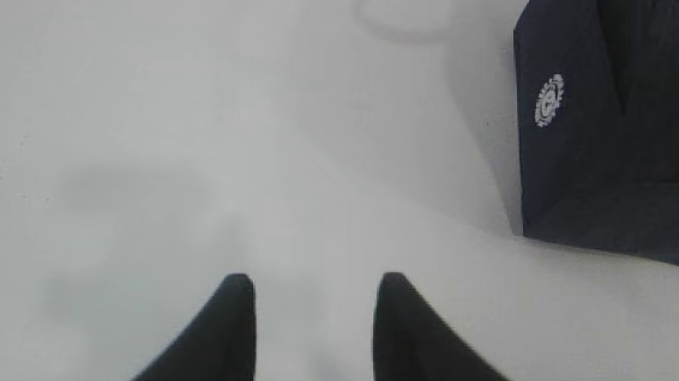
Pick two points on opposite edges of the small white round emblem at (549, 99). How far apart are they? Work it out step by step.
Actual size ≈ 3.4 cm
Edge pixels: (542, 128), (556, 74)
Apparent size = √((556 - 542)² + (128 - 74)²) = 56 px
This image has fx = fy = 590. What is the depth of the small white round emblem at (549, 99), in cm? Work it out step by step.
Distance = focal length · actual size / apparent size = 590 · 3.4 / 56 = 35.8 cm
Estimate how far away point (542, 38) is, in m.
0.416
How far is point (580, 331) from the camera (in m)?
0.357
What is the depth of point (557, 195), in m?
0.334
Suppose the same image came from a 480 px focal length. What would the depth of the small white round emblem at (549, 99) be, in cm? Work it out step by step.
Distance = focal length · actual size / apparent size = 480 · 3.4 / 56 = 29.1 cm
